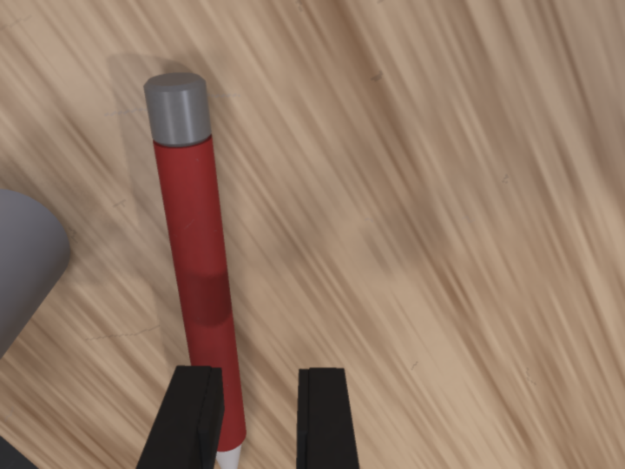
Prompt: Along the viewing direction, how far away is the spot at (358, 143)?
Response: Around 134 mm.

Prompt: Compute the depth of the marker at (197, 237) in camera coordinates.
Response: Maybe 133 mm.

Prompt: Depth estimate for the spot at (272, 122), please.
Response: I'd say 132 mm.

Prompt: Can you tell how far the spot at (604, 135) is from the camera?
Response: Roughly 131 mm.

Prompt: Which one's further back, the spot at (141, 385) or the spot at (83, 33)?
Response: The spot at (141, 385) is further away.

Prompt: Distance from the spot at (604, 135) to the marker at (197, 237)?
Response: They're about 96 mm apart.

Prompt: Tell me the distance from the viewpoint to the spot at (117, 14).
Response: Depth: 121 mm.

